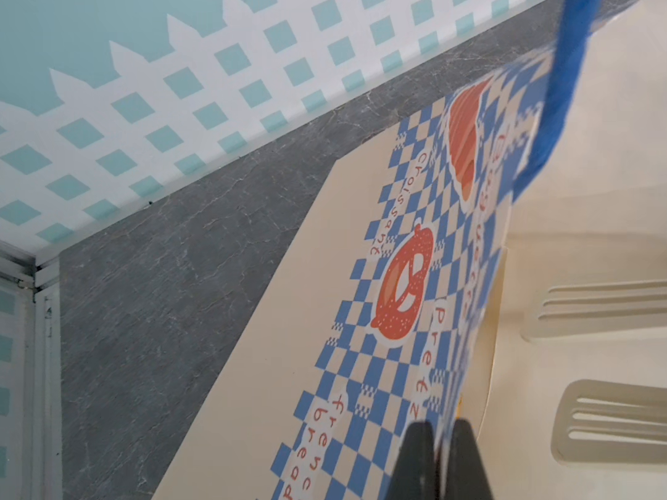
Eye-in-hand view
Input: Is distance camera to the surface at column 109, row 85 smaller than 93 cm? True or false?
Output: True.
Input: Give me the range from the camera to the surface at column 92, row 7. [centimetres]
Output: 43.7 cm.
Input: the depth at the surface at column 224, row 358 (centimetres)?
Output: 45.3 cm.
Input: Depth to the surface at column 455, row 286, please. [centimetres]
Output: 11.7 cm.
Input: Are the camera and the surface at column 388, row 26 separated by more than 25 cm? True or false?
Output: True.
